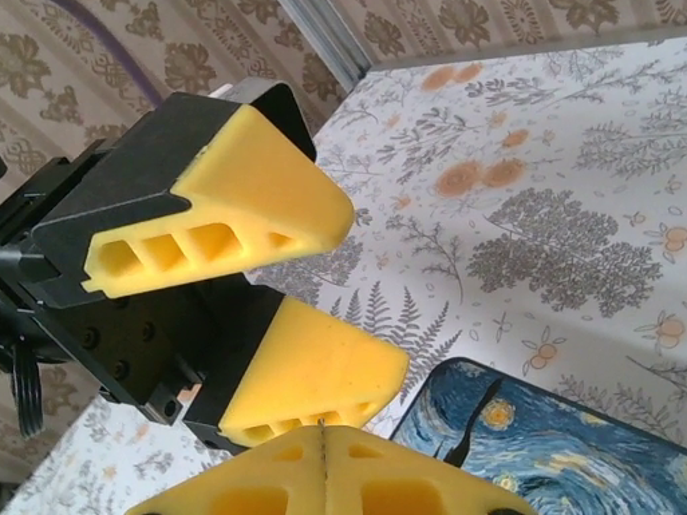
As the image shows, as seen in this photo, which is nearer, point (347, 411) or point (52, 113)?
point (347, 411)

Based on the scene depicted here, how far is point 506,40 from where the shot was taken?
56.2cm

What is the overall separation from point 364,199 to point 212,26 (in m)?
0.336

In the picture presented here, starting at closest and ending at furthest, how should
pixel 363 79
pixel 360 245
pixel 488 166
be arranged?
pixel 488 166
pixel 360 245
pixel 363 79

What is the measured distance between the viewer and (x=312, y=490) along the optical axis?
0.069 meters

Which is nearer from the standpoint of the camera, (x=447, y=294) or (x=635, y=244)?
(x=635, y=244)

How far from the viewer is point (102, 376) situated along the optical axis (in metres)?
0.154

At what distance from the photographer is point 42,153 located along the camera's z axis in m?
0.578

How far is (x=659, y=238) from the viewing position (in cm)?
30.2

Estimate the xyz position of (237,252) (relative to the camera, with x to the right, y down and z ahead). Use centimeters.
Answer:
(-2.4, -0.1, 12.0)

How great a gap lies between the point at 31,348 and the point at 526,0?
517 mm

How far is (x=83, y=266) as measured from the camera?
0.120 metres

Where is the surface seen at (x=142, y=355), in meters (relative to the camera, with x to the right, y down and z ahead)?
(-0.065, 0.032, 0.166)

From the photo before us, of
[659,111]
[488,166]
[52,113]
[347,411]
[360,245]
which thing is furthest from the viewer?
[52,113]

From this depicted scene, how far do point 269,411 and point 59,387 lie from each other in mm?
594

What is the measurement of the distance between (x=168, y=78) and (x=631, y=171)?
0.527 metres

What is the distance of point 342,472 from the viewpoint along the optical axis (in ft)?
0.241

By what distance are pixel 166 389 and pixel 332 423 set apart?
0.062 m

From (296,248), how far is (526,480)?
0.133 meters

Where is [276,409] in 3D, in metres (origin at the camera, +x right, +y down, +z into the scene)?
(-0.021, 0.048, 0.163)

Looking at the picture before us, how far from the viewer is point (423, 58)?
65.0 centimetres

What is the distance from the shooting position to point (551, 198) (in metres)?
0.369

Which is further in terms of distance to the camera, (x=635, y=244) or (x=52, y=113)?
(x=52, y=113)
